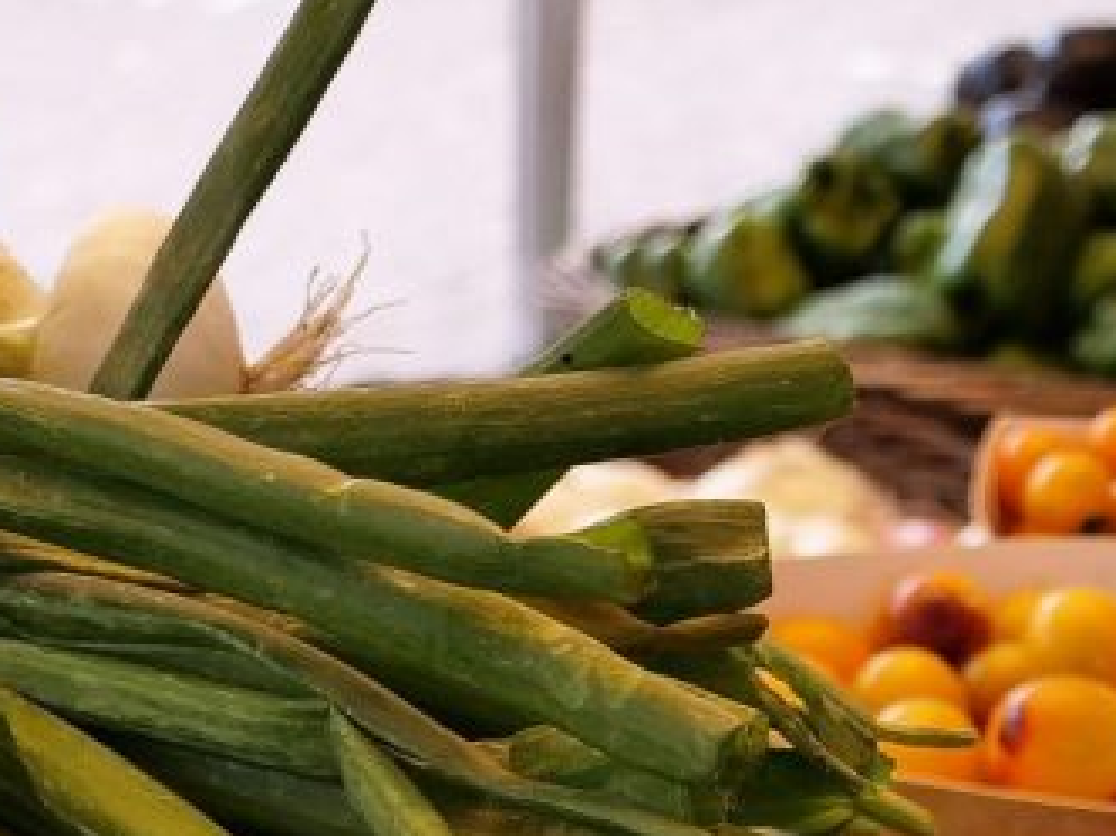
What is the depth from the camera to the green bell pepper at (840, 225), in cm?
137.1
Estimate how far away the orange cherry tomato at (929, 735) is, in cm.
84.8
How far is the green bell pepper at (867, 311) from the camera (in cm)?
127.7
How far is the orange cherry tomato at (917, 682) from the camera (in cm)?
85.9
